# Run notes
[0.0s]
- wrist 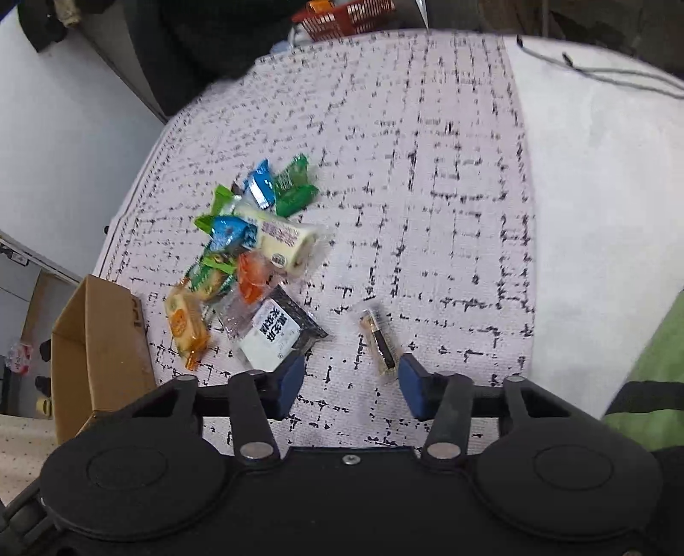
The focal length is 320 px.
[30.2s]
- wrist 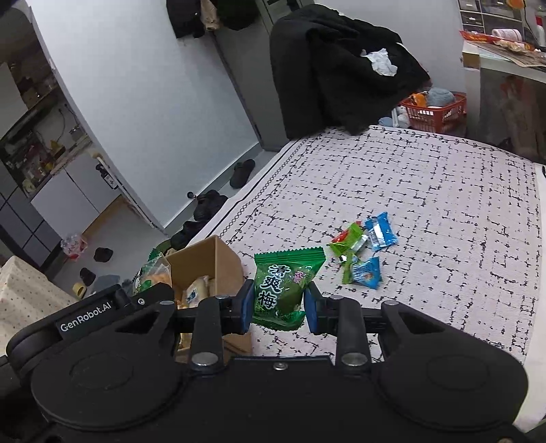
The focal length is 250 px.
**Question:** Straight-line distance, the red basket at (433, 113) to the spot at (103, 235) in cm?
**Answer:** 246.6

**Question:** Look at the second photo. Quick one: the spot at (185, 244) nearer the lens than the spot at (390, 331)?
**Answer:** No.

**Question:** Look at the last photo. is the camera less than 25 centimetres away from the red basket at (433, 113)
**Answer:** No.

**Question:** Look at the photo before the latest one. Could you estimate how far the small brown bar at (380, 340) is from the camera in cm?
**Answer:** 22.8

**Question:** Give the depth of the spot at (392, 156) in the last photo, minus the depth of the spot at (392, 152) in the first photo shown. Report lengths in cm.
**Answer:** 21.6

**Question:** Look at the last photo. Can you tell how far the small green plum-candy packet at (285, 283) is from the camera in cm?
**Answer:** 13.0

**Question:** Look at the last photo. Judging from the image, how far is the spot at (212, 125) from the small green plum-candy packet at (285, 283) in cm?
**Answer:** 158.3

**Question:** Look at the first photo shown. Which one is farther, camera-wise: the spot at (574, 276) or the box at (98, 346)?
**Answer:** box at (98, 346)

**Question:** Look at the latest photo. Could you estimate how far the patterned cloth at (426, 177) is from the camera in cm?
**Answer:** 44.7

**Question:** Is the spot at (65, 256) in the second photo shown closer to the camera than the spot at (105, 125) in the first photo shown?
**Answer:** No.

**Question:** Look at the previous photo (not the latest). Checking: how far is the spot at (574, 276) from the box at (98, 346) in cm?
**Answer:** 47.3

